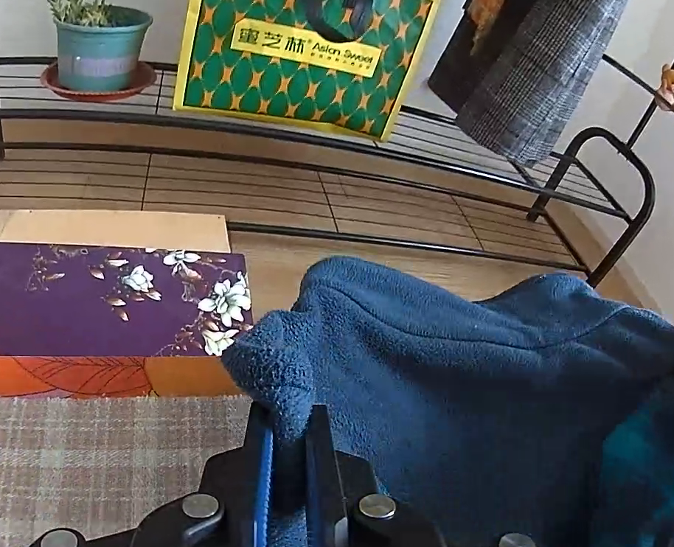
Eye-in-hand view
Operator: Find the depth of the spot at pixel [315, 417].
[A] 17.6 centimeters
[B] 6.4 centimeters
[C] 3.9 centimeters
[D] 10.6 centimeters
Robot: D
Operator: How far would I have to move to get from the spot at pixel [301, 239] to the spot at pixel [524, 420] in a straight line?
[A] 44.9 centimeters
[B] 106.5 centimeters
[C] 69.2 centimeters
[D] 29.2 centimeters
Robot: C
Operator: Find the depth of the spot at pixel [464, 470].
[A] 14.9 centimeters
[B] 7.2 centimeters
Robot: A
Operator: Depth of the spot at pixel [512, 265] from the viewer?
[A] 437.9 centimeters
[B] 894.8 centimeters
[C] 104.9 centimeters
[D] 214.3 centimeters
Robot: C
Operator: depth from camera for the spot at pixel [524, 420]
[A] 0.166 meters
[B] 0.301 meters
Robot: A
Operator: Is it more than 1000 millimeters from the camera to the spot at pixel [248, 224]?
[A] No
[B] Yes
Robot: A
